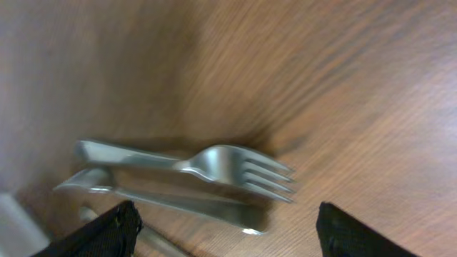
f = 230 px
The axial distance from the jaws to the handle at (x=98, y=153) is 0.095 meters.
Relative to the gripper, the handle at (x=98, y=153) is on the left.
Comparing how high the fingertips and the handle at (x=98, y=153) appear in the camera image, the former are lower.
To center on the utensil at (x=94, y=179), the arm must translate left.
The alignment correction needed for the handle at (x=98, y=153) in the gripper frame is 0.108 meters left and 0.029 meters down.
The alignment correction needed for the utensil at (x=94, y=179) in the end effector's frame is 0.106 meters left and 0.043 meters down.
